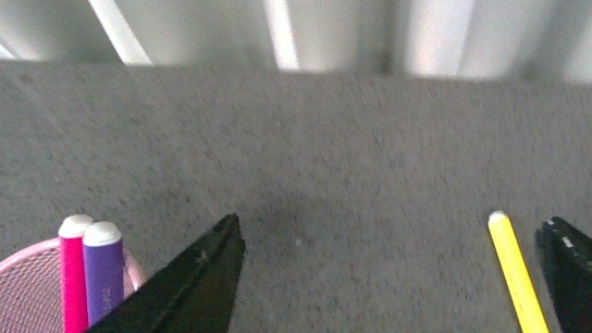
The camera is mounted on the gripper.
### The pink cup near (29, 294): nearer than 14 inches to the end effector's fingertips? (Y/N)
Y

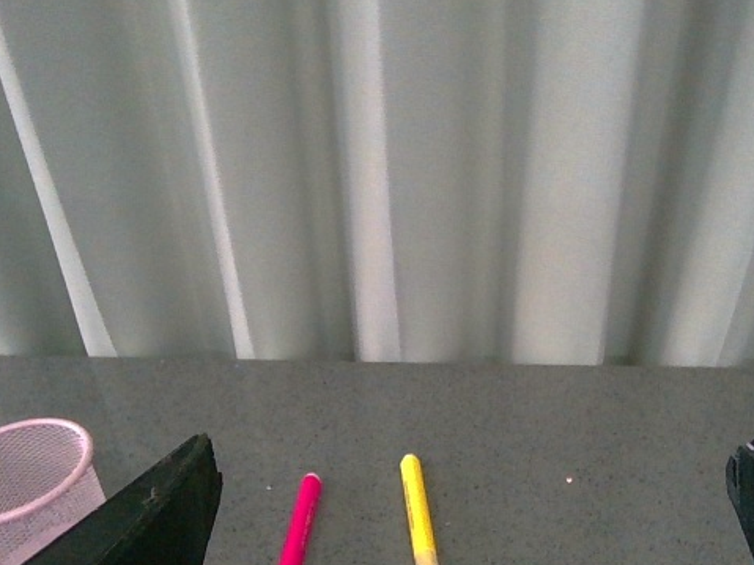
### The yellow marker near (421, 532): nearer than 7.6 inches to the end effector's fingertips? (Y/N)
N

